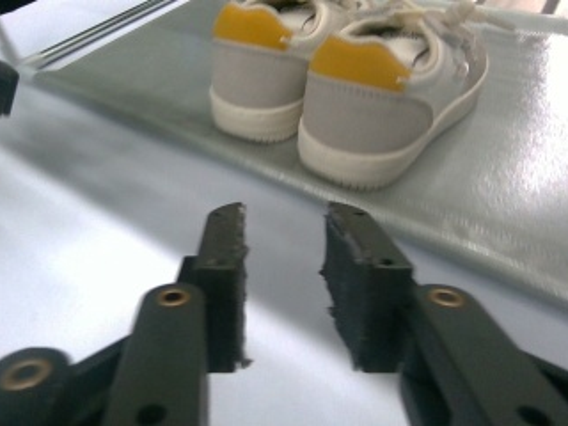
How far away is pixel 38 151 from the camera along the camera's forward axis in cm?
23.3

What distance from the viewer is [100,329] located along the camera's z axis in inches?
6.08

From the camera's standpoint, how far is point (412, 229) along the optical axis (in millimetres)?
185

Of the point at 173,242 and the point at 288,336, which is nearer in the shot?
the point at 288,336

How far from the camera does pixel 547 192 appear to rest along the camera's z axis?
7.85 inches

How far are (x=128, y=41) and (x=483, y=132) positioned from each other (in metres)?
0.29

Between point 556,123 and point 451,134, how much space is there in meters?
0.06

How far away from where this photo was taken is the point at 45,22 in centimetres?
36.9

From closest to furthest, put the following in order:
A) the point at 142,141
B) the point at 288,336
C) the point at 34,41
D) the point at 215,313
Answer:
the point at 215,313, the point at 288,336, the point at 142,141, the point at 34,41

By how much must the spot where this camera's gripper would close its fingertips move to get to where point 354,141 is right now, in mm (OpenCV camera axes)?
(33, -40, 71)

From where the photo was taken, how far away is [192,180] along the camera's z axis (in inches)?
8.34

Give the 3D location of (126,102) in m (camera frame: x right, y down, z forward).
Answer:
(-0.111, -0.079, 0.265)

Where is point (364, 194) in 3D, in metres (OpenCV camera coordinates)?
(0.041, -0.010, 0.201)

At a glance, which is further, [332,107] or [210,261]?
[332,107]

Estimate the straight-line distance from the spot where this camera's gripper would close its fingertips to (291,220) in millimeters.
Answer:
79

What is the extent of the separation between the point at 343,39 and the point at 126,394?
0.16 meters

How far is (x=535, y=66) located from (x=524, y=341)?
0.21 m

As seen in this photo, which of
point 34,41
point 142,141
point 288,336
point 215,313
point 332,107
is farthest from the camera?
point 34,41

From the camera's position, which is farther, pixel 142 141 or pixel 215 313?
pixel 142 141

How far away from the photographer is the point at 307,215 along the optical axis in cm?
19.3

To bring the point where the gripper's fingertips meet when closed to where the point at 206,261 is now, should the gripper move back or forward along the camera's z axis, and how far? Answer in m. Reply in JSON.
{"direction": "back", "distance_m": 0.036}

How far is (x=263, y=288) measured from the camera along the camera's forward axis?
0.547ft

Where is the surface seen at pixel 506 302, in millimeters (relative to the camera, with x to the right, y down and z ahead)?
(88, 36, 160)

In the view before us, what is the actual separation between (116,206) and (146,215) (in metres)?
0.02

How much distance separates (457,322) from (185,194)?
163 mm

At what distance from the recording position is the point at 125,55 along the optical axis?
311 millimetres

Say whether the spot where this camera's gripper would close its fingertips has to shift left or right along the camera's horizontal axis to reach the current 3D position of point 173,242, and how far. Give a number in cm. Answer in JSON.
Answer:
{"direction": "left", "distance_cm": 5.4}
